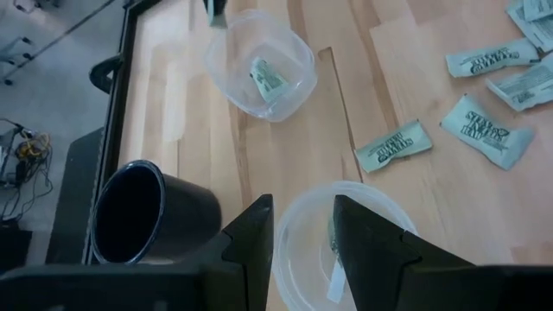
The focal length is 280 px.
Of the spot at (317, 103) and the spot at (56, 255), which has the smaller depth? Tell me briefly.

Going with the spot at (317, 103).

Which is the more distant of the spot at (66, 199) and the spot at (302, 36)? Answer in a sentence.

I think the spot at (66, 199).

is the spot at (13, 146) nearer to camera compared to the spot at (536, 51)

no

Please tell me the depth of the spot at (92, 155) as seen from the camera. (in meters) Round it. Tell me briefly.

Roughly 2.1 m from the viewpoint.

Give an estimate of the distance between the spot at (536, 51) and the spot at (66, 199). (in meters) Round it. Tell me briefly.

Estimated: 2.6 m.

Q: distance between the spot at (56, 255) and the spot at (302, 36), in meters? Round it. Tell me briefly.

Approximately 2.4 m.

